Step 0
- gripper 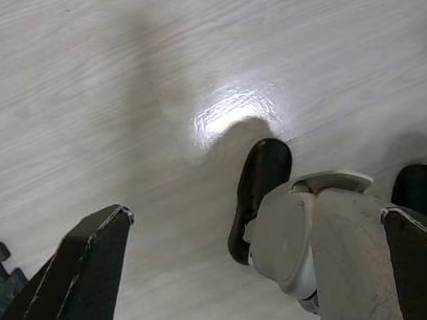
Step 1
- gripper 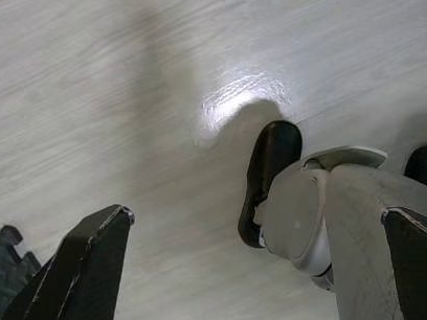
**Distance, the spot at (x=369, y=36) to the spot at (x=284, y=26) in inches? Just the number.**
4.9

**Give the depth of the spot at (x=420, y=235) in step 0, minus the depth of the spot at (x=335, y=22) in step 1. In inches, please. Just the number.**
-20.3

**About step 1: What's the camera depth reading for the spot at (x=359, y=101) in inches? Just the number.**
24.7

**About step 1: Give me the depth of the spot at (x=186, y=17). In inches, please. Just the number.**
23.9

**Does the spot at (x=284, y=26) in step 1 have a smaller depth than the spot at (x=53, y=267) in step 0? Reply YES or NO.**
NO.

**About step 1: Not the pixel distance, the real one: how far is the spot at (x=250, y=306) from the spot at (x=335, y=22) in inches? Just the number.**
18.0

